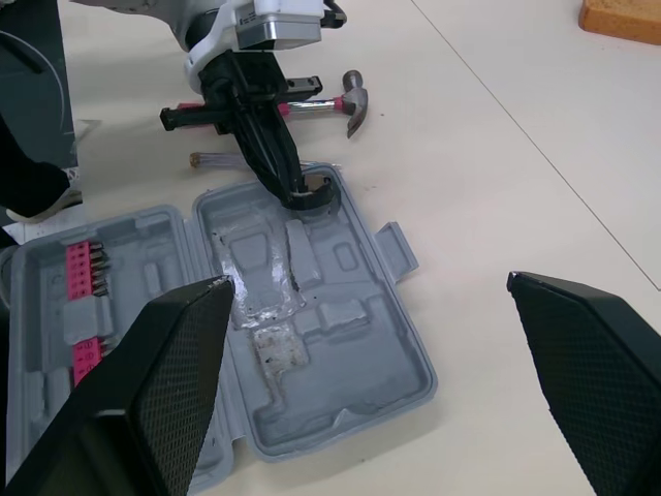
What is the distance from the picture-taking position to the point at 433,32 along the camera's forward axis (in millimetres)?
464

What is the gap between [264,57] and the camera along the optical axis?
0.949ft

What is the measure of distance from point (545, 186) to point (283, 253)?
9.35 inches

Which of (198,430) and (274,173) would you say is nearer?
(198,430)

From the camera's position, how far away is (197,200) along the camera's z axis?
31.2 centimetres

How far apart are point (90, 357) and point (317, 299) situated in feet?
0.493

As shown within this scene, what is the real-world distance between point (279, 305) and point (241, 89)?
0.149m

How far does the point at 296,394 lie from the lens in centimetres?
25.5

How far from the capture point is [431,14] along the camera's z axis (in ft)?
1.583

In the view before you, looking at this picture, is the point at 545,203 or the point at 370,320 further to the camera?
the point at 545,203

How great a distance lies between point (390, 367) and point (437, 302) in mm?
64

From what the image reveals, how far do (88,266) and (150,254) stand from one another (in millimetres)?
41

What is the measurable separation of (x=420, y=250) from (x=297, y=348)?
12.3 cm

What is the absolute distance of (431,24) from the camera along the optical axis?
0.474 meters

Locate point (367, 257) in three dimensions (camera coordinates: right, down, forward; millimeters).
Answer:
(24, 5, 300)

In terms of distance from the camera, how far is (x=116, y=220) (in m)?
0.299

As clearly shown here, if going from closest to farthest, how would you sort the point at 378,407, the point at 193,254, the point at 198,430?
1. the point at 198,430
2. the point at 378,407
3. the point at 193,254

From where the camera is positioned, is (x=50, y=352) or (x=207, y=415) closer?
(x=207, y=415)

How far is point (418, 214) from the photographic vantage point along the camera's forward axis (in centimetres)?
33.7

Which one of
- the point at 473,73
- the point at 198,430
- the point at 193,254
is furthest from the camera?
the point at 473,73

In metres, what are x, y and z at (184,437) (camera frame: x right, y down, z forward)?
(-0.026, 0.033, 0.071)

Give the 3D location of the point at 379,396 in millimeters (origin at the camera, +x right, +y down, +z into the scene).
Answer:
(29, 92, 255)

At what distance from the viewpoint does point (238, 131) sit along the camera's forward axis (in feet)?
0.960
